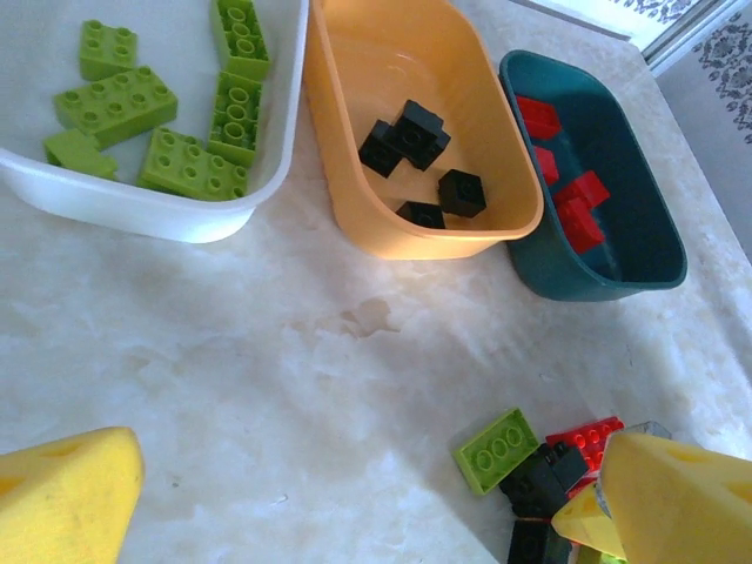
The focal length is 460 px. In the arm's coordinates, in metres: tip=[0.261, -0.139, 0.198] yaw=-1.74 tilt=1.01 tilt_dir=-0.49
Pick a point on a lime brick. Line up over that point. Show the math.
Lime brick: at (121, 106)
Spot straight below the gripper: (212, 494)
Error right in the picture ≈ -0.094 m
Error up in the picture ≈ 0.210 m
Picture right, in the arm's axes = (cos(yaw), sin(yaw)) = (cos(-1.74), sin(-1.74)) = (-0.168, -0.986)
Picture up, in the arm's axes = (-sin(yaw), cos(yaw)) = (0.986, -0.168)
Move = error right * picture right + error up * picture up = -0.094 * (-0.168, -0.986) + 0.210 * (0.986, -0.168) = (0.223, 0.057) m
New position = tip + move = (0.261, -0.139) + (0.223, 0.057) = (0.484, -0.082) m
Length of the move = sqrt(0.223^2 + 0.057^2) = 0.230 m
Lined up before moving (within 0.02 m)? 0.230 >= 0.02, so no
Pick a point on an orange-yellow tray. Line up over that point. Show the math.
Orange-yellow tray: at (380, 53)
Spot straight below the gripper: (212, 494)
Error right in the picture ≈ 0.088 m
Error up in the picture ≈ 0.381 m
Picture right, in the arm's axes = (cos(yaw), sin(yaw)) = (cos(-1.74), sin(-1.74)) = (-0.168, -0.986)
Picture up, in the arm's axes = (-sin(yaw), cos(yaw)) = (0.986, -0.168)
Move = error right * picture right + error up * picture up = 0.088 * (-0.168, -0.986) + 0.381 * (0.986, -0.168) = (0.361, -0.151) m
New position = tip + move = (0.261, -0.139) + (0.361, -0.151) = (0.622, -0.290) m
Length of the move = sqrt(0.361^2 + (-0.151)^2) = 0.391 m
Lined up before moving (within 0.02 m)? 0.391 >= 0.02, so no
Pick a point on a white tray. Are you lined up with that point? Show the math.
White tray: at (40, 29)
Spot straight below the gripper: (212, 494)
Error right in the picture ≈ -0.151 m
Error up in the picture ≈ 0.259 m
Picture right, in the arm's axes = (cos(yaw), sin(yaw)) = (cos(-1.74), sin(-1.74)) = (-0.168, -0.986)
Picture up, in the arm's axes = (-sin(yaw), cos(yaw)) = (0.986, -0.168)
Move = error right * picture right + error up * picture up = -0.151 * (-0.168, -0.986) + 0.259 * (0.986, -0.168) = (0.281, 0.105) m
New position = tip + move = (0.261, -0.139) + (0.281, 0.105) = (0.542, -0.034) m
Length of the move = sqrt(0.281^2 + 0.105^2) = 0.300 m
Lined up (within 0.02 m)? 0.300 >= 0.02, so no
